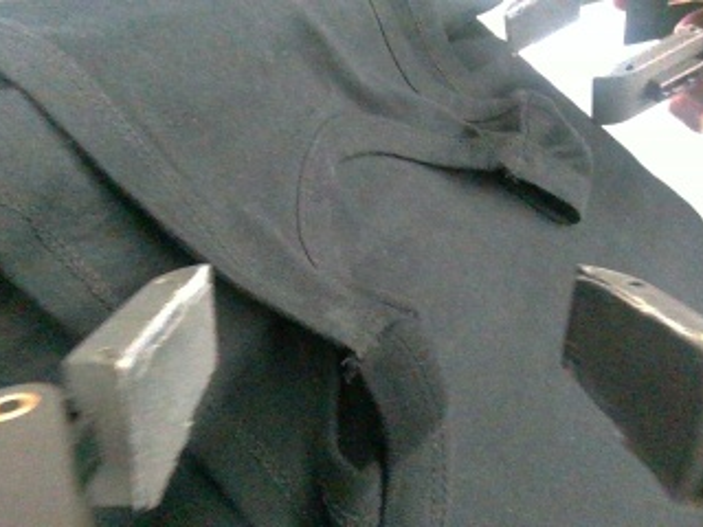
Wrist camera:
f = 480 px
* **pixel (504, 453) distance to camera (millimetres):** 163
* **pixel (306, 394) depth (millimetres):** 140
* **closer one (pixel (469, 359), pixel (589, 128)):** pixel (469, 359)
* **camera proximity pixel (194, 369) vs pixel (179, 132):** pixel (194, 369)
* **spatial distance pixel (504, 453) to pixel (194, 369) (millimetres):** 122
